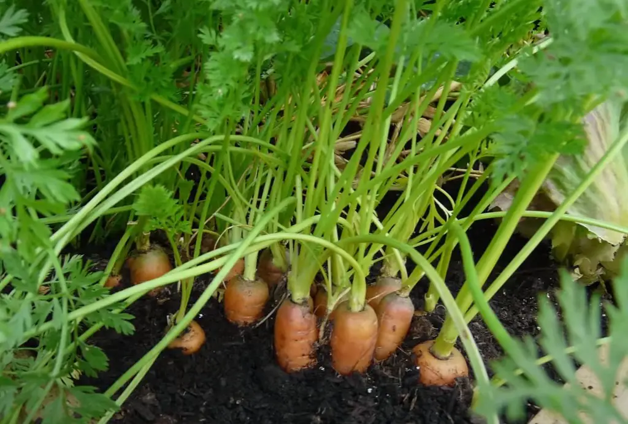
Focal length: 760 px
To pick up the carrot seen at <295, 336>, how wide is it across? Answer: ~1.2 inches
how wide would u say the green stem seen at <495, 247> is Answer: ~0.4 inches
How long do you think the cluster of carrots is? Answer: ~9.6 inches
